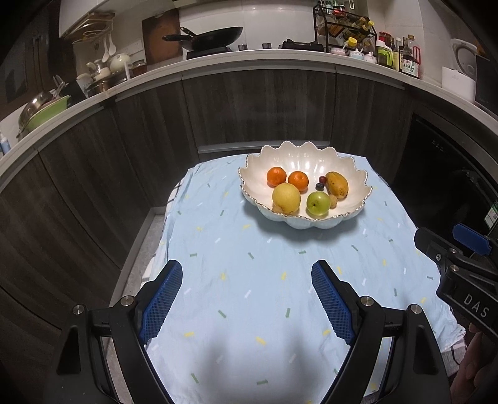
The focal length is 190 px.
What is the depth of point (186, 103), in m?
0.636
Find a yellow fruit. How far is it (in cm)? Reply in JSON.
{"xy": [286, 197], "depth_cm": 34.4}
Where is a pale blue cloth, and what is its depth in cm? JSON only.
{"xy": [270, 345], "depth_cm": 20.5}
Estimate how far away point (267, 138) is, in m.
0.740
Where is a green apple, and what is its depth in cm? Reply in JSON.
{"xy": [319, 201], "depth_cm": 33.6}
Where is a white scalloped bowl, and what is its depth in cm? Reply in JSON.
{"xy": [307, 159], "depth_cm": 46.4}
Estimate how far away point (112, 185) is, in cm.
70.7
